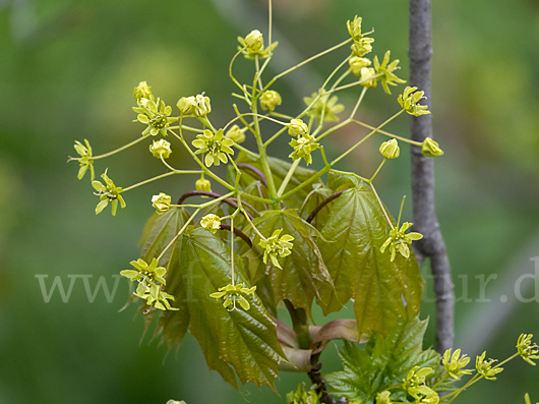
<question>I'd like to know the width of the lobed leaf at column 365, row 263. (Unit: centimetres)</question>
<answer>2.5 centimetres.</answer>
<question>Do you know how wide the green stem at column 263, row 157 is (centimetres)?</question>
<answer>0.2 centimetres.</answer>
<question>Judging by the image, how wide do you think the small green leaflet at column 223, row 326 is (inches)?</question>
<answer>0.7 inches.</answer>
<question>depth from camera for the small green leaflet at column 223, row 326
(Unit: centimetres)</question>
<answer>17.3 centimetres.</answer>
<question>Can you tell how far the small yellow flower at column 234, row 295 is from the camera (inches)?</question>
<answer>6.4 inches.</answer>
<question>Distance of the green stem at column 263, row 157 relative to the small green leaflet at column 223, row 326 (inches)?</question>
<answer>1.8 inches.</answer>
